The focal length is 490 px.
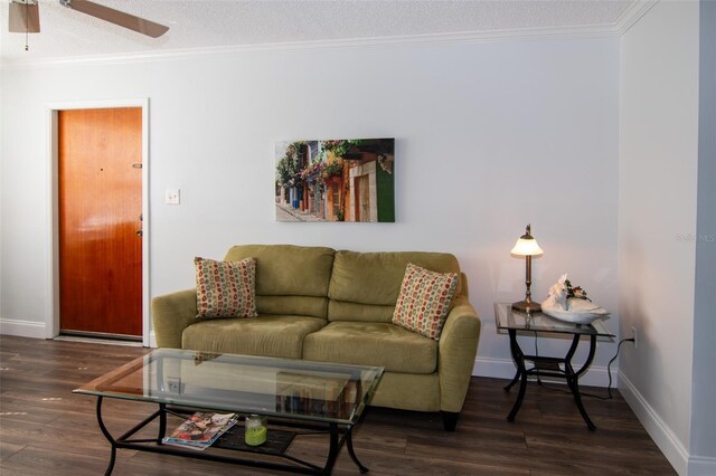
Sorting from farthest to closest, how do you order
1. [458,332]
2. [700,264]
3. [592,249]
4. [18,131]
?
[18,131]
[592,249]
[458,332]
[700,264]

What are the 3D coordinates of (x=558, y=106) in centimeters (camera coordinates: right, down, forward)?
(139, -91, 338)

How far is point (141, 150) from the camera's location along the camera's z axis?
4.16 metres

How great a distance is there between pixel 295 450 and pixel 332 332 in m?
0.73

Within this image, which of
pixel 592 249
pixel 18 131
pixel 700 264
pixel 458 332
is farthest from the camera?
pixel 18 131

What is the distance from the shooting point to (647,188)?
9.07ft

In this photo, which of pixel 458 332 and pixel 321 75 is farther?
pixel 321 75

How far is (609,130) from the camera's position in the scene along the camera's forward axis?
331 cm

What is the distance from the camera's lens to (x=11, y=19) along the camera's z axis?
2391 mm

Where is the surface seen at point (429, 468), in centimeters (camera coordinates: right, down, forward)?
(33, 106, 225)

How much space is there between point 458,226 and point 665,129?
1.42 m

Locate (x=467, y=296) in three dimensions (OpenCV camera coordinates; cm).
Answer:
(74, 40, 332)

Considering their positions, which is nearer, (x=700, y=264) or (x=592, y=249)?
(x=700, y=264)

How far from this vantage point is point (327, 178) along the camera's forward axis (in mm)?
3701

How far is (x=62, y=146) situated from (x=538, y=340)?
14.1 feet

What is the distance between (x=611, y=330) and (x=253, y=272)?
2.50m

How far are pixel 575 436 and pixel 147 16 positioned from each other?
363 centimetres

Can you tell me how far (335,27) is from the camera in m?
3.39

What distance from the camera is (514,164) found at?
345 cm

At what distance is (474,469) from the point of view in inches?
88.4

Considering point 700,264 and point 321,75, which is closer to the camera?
point 700,264

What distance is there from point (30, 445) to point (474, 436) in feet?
7.39

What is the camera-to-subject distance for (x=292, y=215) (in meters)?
3.79
